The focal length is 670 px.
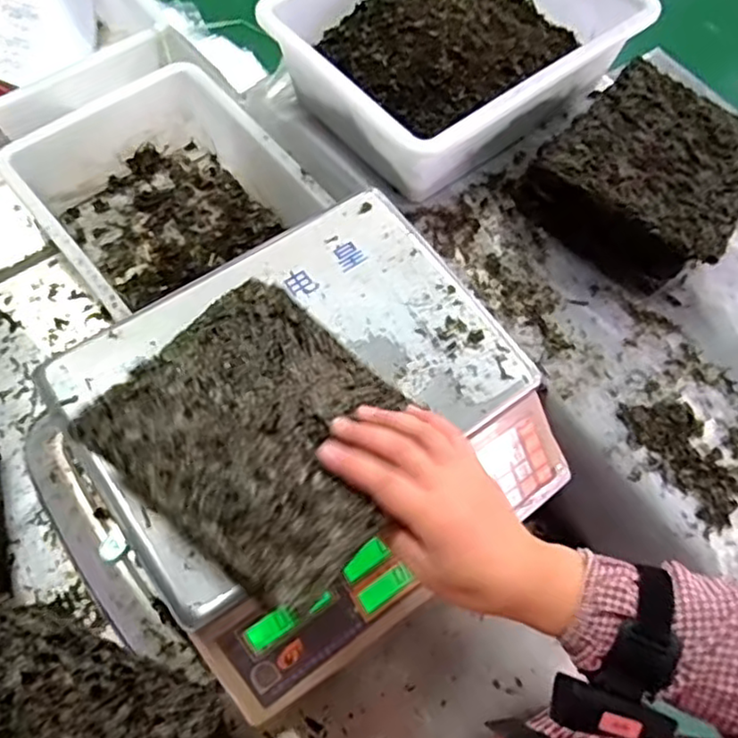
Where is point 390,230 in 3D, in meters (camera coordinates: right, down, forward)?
(0.018, -0.118, 0.581)

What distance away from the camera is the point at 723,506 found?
0.618 meters

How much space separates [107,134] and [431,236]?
46.5 cm

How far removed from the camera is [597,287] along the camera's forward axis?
699 mm

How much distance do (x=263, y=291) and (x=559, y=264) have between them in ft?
1.121

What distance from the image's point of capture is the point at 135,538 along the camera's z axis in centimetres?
46.4

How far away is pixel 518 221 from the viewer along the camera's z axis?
73.3cm

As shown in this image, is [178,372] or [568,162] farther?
[568,162]

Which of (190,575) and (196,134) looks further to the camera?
(196,134)

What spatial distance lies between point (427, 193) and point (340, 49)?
0.650ft

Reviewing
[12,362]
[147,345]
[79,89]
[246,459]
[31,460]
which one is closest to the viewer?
[246,459]

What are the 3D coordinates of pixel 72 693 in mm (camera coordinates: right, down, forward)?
(-149, 163, 334)

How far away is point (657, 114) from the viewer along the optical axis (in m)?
0.681

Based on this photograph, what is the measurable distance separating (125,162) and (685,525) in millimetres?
795

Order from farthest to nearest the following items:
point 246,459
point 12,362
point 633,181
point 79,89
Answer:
point 79,89
point 12,362
point 633,181
point 246,459

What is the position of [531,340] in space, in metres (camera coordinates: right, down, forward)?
(0.162, -0.028, 0.673)

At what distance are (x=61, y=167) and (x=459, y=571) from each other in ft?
2.390

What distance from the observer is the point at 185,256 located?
853 mm

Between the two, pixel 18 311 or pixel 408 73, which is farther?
pixel 18 311

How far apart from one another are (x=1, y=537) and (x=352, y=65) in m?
0.620

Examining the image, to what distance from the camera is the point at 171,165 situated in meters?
0.921

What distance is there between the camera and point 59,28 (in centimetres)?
96.7

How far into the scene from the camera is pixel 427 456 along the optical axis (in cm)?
42.5
